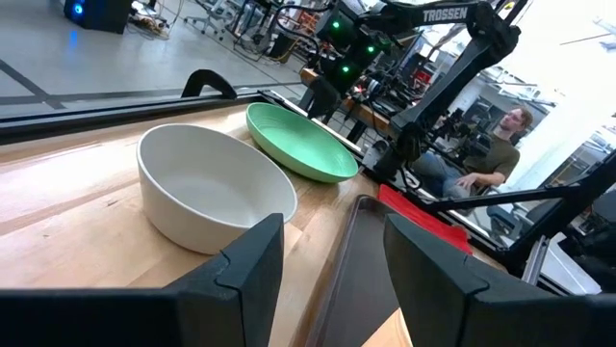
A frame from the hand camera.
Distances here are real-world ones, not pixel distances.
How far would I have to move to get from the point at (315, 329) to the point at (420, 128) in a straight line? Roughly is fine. 53 centimetres.
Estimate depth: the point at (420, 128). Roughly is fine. 70 centimetres.
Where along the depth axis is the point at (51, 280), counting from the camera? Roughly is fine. 22 centimetres.
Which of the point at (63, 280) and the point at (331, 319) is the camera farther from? The point at (331, 319).
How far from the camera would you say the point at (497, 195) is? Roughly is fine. 70 centimetres.
